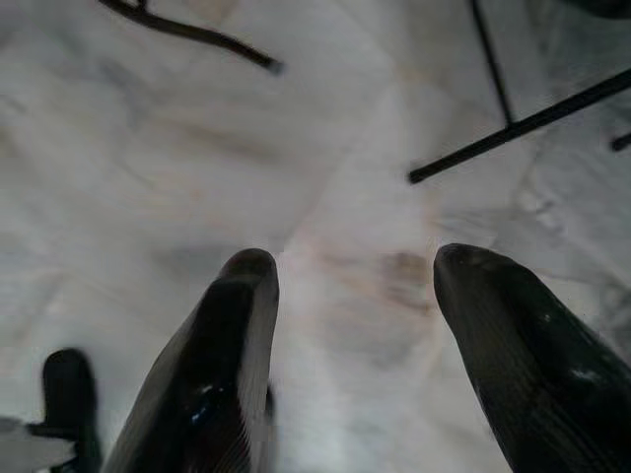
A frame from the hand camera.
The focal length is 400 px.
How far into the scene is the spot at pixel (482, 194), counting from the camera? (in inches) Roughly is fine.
30 in
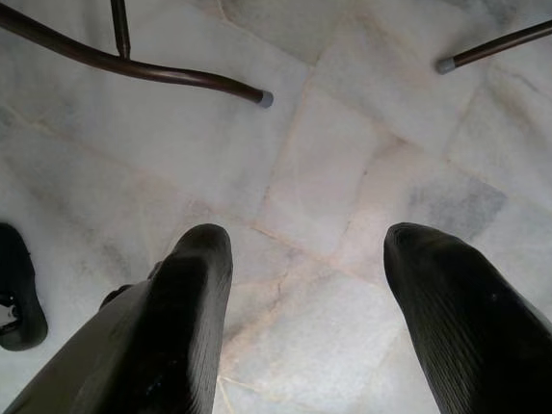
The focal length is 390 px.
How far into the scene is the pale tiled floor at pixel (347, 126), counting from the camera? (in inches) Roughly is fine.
26 in
